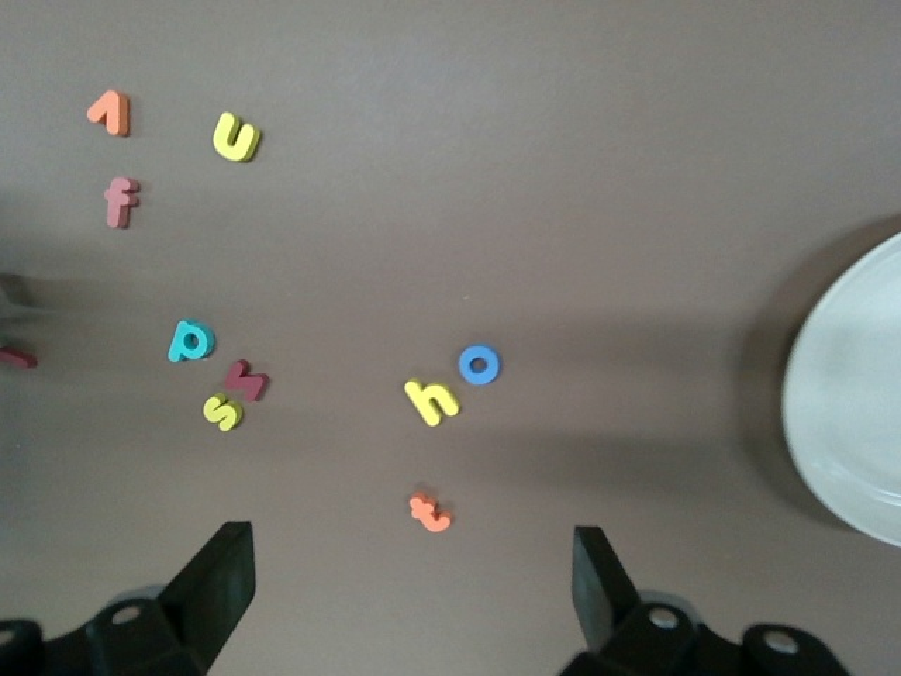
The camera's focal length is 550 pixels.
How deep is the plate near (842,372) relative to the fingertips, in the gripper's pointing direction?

approximately 15.0 centimetres

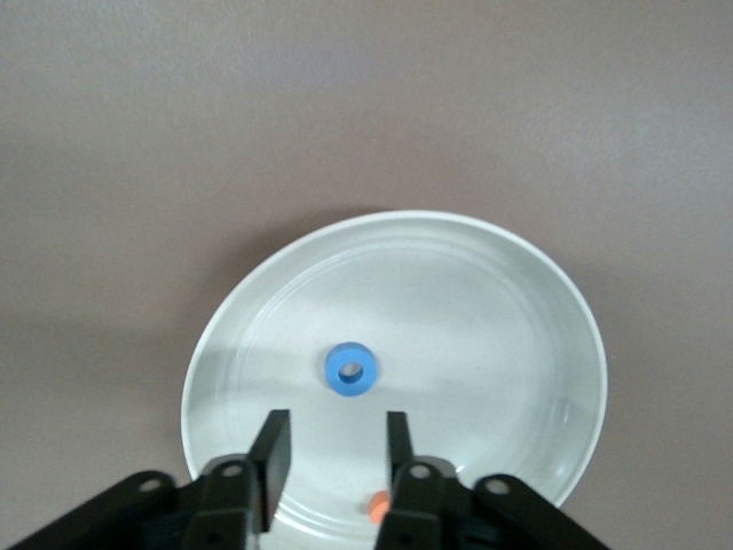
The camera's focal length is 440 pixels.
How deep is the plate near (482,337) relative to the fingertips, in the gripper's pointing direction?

approximately 5.8 centimetres

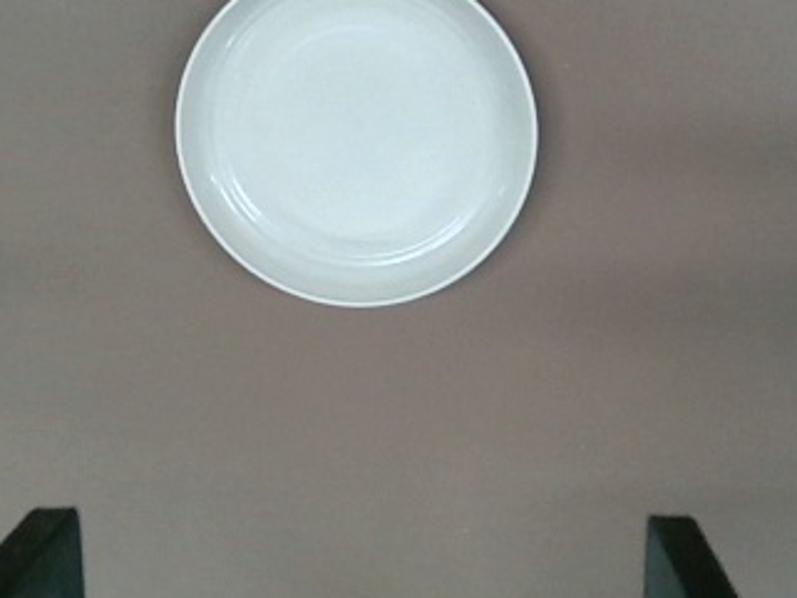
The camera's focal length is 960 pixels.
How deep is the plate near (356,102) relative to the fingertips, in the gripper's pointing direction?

approximately 39.0 centimetres

